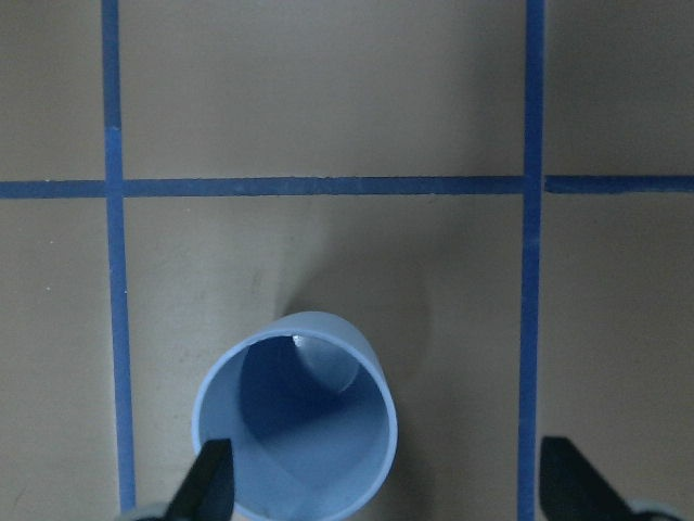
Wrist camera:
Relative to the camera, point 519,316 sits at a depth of 28.7 cm.
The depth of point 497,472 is 29.4 cm.
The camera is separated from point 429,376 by 29.1 cm.
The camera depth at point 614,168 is 27.8 cm.
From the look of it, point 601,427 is 29.0 cm from the camera.
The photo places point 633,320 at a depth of 28.5 cm.
